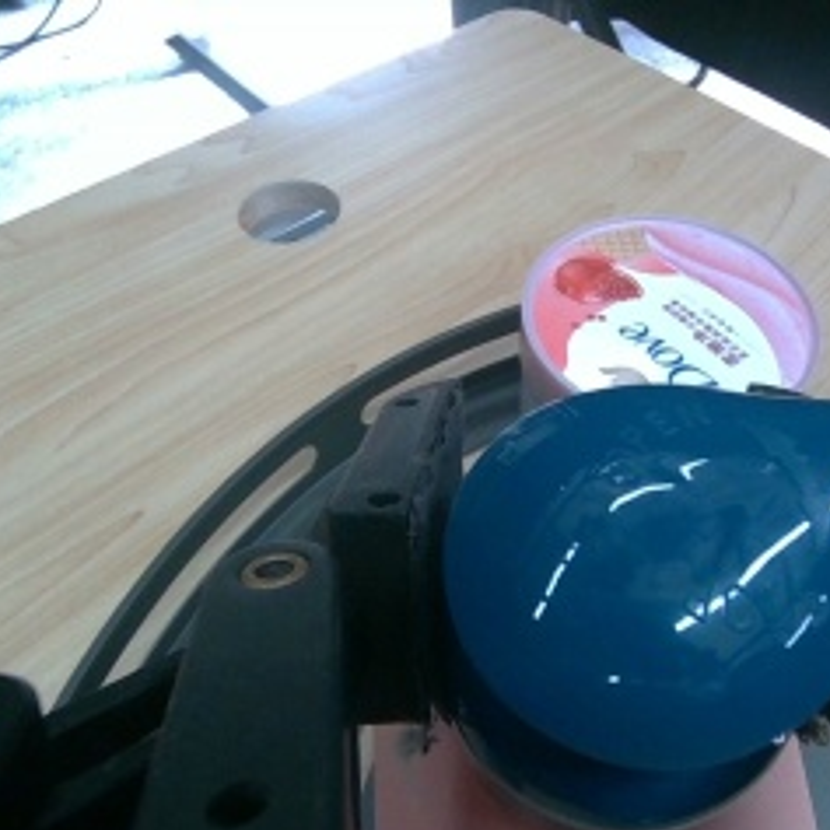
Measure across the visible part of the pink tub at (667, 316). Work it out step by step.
Physical size: about 9.3 cm
Opposite edges: (523, 315), (803, 296)
Apparent size = sqrt((803 - 523)^2 + (315 - 296)^2) = 281 px
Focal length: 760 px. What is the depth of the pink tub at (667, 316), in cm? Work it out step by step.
Depth = focal length * physical size / apparent size = 760 * 9.3 / 281 = 25.2 cm
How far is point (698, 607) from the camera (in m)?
0.070
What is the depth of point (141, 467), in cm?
28.3
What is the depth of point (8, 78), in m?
1.526
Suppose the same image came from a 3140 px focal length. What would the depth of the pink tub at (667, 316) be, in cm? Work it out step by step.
Depth = focal length * physical size / apparent size = 3140 * 9.3 / 281 = 103.9 cm
